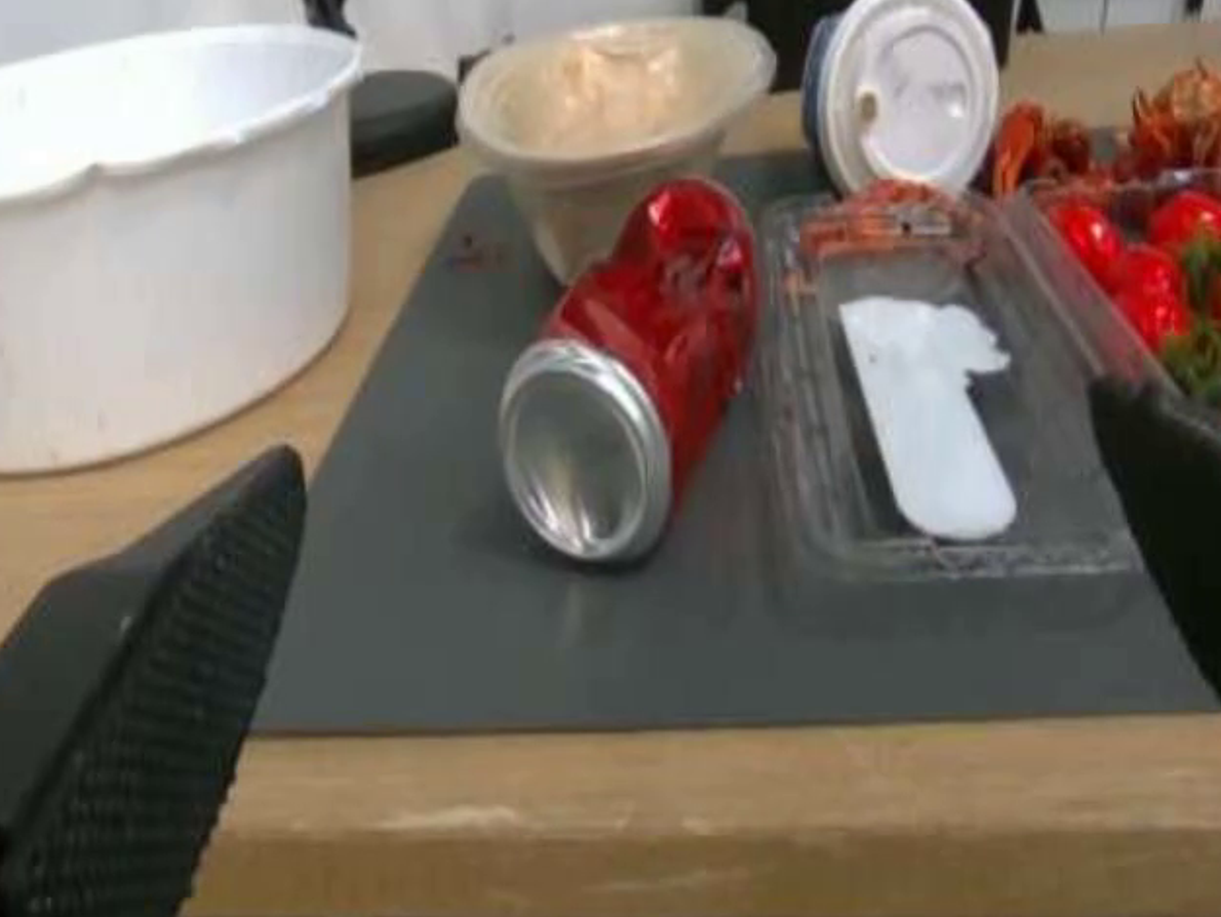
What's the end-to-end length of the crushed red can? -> about 0.138 m
